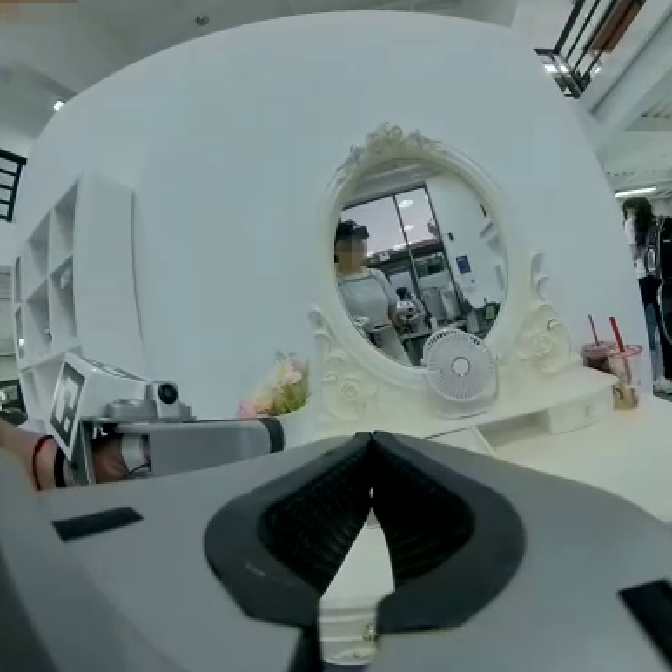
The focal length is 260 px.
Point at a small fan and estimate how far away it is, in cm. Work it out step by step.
Pixel: (462, 378)
Opposite edges: (425, 376), (496, 368)
Size in the image = sqrt((496 - 425)^2 + (376 - 368)^2) = 71 px
Actual size ≈ 15.9 cm
Distance from the camera = focal length * actual size / size in the image = 260 * 15.9 / 71 = 58.2 cm
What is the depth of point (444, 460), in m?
0.079
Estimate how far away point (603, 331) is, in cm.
58.1
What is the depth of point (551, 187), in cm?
60.8
